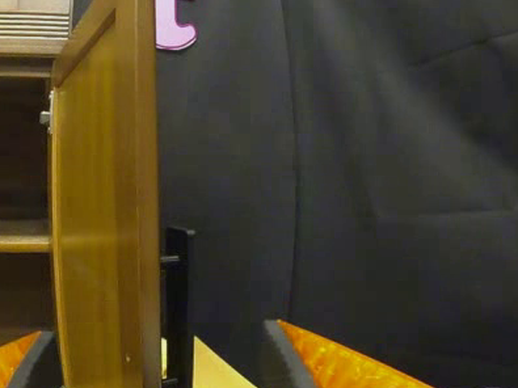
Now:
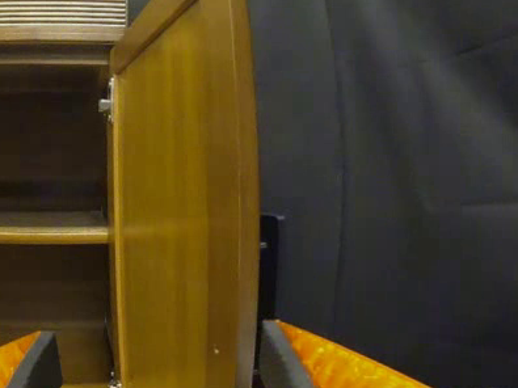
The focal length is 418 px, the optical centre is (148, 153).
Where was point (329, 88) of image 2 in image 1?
[285, 98]
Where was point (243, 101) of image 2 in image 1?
[144, 119]
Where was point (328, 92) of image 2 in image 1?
[283, 102]
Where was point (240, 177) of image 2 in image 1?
[139, 191]
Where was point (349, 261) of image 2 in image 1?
[304, 269]
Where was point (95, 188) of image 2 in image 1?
[46, 196]
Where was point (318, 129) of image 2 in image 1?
[272, 138]
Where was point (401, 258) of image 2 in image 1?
[356, 266]
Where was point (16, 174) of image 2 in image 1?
out of view
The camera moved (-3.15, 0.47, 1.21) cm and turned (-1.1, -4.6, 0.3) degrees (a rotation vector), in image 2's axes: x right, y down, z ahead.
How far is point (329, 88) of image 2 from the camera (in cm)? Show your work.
In image 1: (285, 98)
Lens distortion: too large to triangulate
Depth by eye ≈ 110.4 cm
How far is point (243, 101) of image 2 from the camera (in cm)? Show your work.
In image 1: (144, 119)
Lens distortion: too large to triangulate
Depth by eye ≈ 19.9 cm
